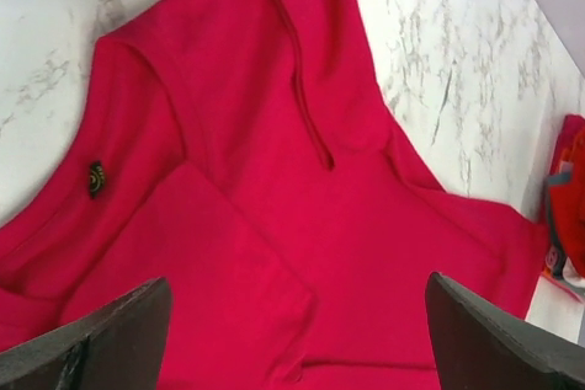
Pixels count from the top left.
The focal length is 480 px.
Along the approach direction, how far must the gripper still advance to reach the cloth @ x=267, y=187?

Approx. 172 millimeters

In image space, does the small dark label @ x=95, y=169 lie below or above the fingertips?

Above

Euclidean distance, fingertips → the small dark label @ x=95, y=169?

Approx. 175 millimeters

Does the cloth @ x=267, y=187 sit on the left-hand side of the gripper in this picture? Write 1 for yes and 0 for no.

1

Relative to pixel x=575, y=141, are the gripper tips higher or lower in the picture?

Lower

